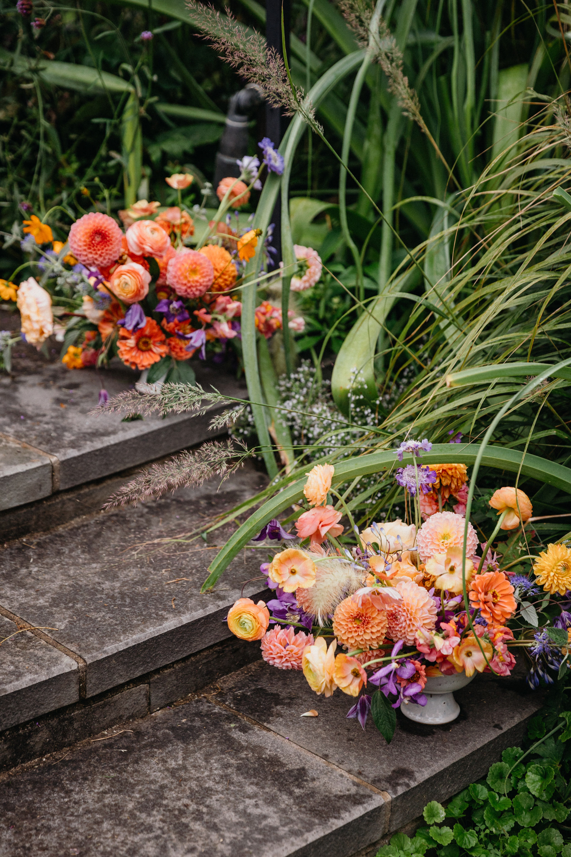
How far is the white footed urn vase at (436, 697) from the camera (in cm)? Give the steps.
Edges: (399, 708), (476, 671)
Real size ~ 11.1 cm
Apparent size = sqrt((476 - 399)**2 + (708 - 671)**2) = 85 px
Focal length ~ 1840 px
Depth = focal length * real size / apparent size = 1840 * 11.1 / 85 = 240.3 cm
